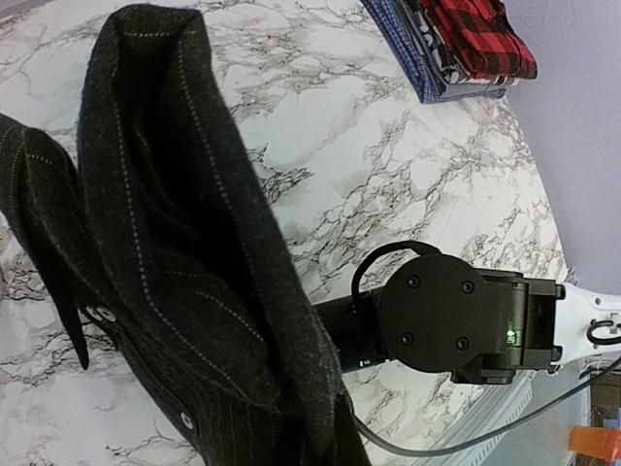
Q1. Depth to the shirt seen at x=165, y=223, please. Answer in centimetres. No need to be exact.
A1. About 7 cm from the camera.

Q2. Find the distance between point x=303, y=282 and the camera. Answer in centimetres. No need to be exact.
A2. 32 cm or so.

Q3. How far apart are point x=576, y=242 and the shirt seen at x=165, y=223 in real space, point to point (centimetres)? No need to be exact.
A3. 85 cm

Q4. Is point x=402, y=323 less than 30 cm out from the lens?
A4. yes

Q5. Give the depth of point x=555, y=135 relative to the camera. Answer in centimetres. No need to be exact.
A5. The depth is 58 cm.

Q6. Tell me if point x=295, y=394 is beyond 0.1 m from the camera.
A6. no

